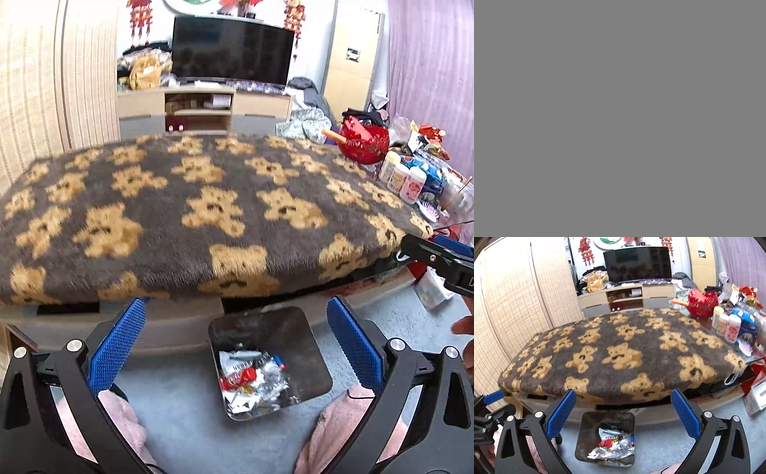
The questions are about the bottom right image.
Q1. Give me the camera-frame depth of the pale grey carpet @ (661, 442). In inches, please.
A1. 17.0 in.

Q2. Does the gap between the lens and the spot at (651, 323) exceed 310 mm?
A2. Yes.

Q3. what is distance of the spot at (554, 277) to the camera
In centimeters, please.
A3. 79.5 cm.

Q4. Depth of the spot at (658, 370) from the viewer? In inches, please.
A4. 11.1 in.

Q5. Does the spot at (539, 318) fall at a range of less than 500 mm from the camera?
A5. No.

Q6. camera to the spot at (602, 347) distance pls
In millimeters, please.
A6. 414 mm.

